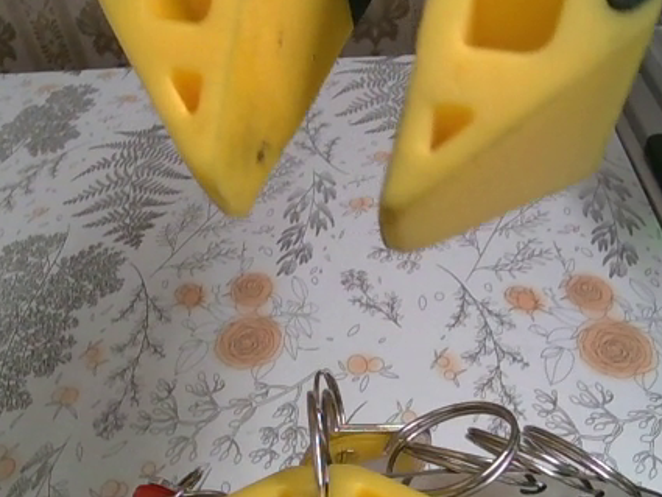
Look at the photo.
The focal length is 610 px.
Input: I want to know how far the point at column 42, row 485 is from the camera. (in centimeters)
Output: Roughly 29.1 cm from the viewpoint.
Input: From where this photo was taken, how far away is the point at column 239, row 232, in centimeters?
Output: Roughly 42.0 cm from the viewpoint.
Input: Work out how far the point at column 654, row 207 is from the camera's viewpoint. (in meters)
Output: Approximately 0.413 m.
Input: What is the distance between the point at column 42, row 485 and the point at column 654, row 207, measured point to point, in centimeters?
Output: Straight line: 40.7 cm.
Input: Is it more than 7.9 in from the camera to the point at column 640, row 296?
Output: Yes.
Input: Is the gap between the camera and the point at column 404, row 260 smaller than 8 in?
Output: No.
